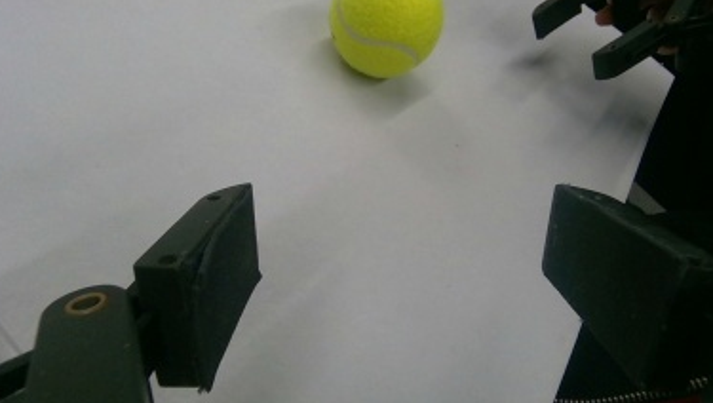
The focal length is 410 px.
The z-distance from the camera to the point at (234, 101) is 8.4 inches.
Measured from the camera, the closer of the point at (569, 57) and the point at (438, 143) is the point at (438, 143).
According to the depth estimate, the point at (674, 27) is 10.0 inches from the camera.
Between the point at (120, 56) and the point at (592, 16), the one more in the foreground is the point at (120, 56).
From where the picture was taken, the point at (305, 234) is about 7.3 inches away.
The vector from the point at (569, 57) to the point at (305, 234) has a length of 13.3 inches.
